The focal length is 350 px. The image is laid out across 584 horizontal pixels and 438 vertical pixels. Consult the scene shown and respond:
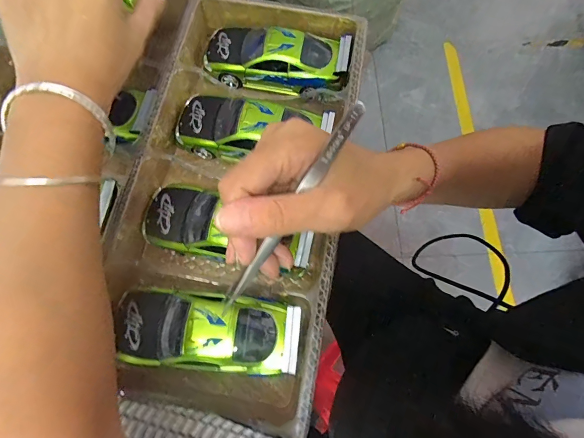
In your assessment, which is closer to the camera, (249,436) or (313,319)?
(249,436)

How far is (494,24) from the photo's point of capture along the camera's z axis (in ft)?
4.521

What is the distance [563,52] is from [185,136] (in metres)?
1.557

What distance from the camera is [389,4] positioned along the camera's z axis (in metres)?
1.010

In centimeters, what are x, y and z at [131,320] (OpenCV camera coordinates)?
(-11.0, 7.0, 24.0)

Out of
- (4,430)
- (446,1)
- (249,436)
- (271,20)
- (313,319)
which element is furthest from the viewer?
(446,1)

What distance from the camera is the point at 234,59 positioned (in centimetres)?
31.0

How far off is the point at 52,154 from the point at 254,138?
13.6 centimetres

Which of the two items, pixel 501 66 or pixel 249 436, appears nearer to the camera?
pixel 249 436

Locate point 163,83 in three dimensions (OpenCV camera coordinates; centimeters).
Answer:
(-10.3, -10.8, 28.0)

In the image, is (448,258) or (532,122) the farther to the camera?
(532,122)

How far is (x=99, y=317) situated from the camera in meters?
0.179

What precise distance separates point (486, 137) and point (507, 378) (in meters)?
0.215

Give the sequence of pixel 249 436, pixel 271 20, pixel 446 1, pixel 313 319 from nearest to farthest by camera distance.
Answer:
pixel 249 436 < pixel 313 319 < pixel 271 20 < pixel 446 1

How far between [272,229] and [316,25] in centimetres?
23.5

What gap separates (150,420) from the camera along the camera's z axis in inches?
8.38

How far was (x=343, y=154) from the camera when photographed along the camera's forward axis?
0.620 ft

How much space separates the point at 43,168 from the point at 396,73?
50.38 inches

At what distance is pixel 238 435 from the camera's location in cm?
20.1

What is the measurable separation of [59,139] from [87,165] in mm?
18

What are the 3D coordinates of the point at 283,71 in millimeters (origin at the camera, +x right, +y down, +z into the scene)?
(-8, -128, 305)

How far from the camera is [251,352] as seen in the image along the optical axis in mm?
236

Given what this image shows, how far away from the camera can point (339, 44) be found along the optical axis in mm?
312
